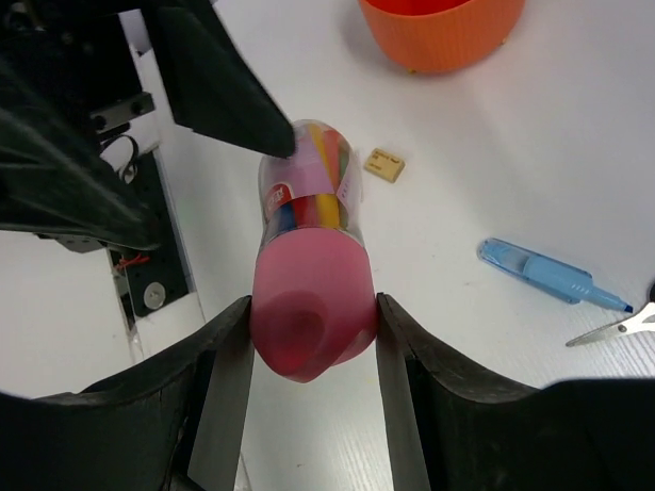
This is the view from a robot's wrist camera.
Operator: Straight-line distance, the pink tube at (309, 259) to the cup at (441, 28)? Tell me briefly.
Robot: The pink tube at (309, 259) and the cup at (441, 28) are 28.9 centimetres apart.
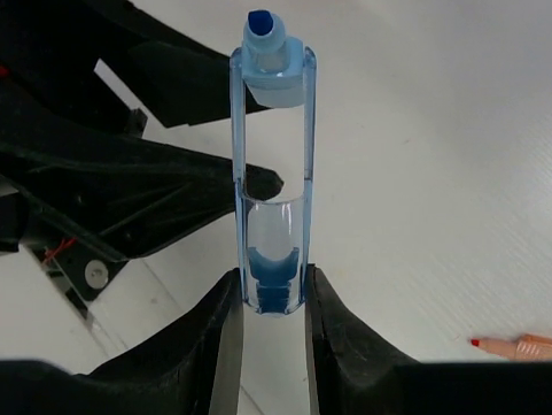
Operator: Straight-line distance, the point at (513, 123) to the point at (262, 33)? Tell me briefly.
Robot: The point at (513, 123) and the point at (262, 33) are 26.8 centimetres apart.
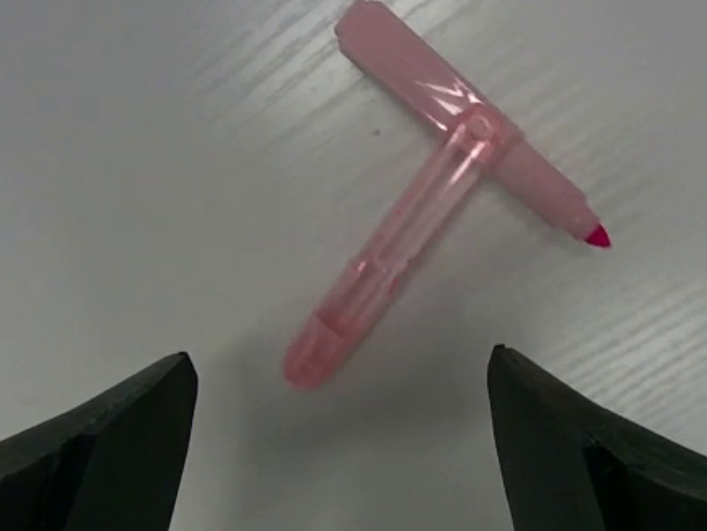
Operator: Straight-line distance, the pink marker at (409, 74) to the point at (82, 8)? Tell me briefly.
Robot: The pink marker at (409, 74) and the point at (82, 8) are 8.9 centimetres apart.
